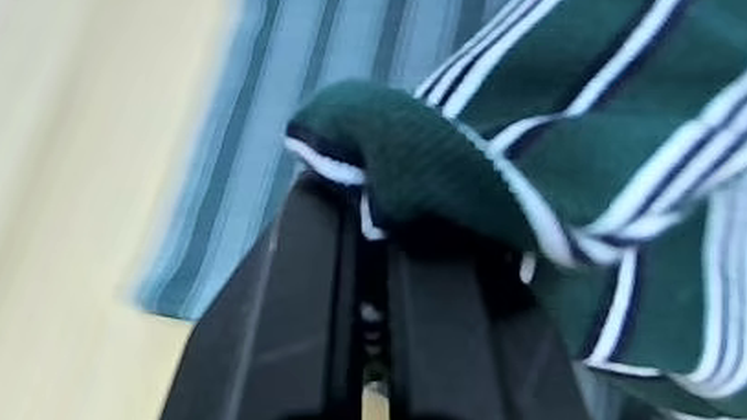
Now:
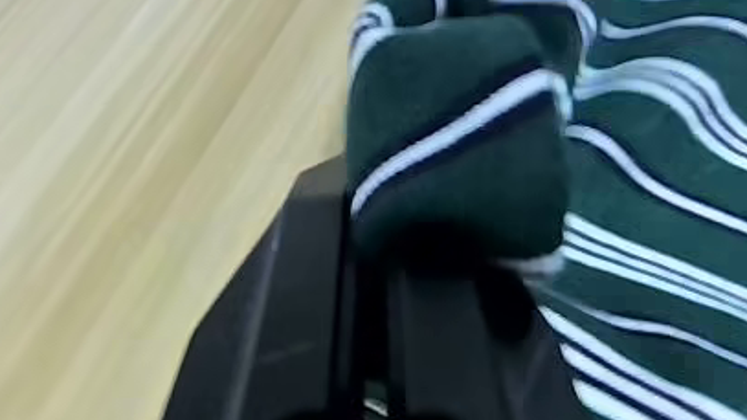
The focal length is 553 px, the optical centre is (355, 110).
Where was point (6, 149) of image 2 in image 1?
[146, 110]
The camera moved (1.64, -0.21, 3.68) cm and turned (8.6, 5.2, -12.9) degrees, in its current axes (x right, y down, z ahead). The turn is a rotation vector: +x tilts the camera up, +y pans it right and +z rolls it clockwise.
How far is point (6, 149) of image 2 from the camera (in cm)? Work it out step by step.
Match in image 1: (146, 110)
Lens distortion: small
With the camera's turn undone = (146, 110) rotated by (-8.6, -5.2, 12.9) degrees = (82, 140)
Parallax in x = 82 - 6 = 76 px
Pixels from centre = 82 - 355 = -273 px
Depth = (focal length * move right - pixels from centre * move ahead) / parallax = (553 * 1.64 - (-273) * 3.68) / 76 = (906.92 - (-1004.64)) / 76 = 1911.56 / 76 = 25.2 cm
